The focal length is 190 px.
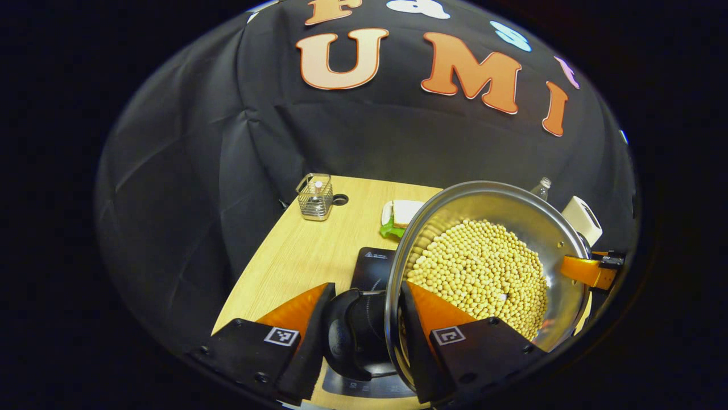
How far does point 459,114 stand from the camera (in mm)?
469

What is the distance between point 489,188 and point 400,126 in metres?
0.477

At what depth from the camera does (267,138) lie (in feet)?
2.047

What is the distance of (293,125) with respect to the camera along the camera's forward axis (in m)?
0.612

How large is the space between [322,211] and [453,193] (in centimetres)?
34.4

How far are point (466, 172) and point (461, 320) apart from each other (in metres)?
0.711

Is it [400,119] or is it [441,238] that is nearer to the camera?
[441,238]

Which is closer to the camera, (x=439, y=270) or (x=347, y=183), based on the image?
(x=439, y=270)

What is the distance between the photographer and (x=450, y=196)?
17.4 cm

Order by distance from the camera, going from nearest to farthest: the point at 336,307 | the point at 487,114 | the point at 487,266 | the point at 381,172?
the point at 336,307 < the point at 487,266 < the point at 487,114 < the point at 381,172

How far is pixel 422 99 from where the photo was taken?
46.3 centimetres

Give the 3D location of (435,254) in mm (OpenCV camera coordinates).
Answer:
(78, 55, 182)

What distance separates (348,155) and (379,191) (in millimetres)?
225

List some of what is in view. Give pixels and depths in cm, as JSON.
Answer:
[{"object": "pot", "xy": [483, 267], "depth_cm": 16.5}]

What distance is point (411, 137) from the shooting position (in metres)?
0.579

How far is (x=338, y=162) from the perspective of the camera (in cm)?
72.1

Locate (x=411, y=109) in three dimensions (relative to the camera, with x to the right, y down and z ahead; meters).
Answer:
(0.158, -0.378, 0.502)

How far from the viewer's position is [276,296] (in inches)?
11.63
